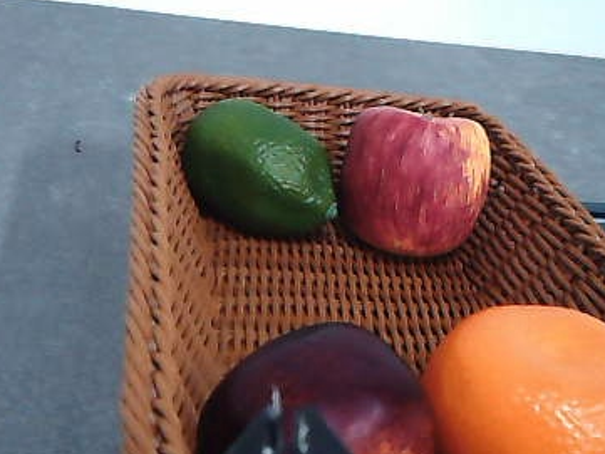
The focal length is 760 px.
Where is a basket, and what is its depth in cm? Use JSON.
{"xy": [212, 290], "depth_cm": 32.8}
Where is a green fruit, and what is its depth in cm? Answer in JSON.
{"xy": [257, 170], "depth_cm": 34.8}
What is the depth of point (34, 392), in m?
0.283
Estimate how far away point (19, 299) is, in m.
0.326
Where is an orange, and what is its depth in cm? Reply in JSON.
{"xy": [553, 409], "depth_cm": 21.7}
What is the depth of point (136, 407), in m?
0.196
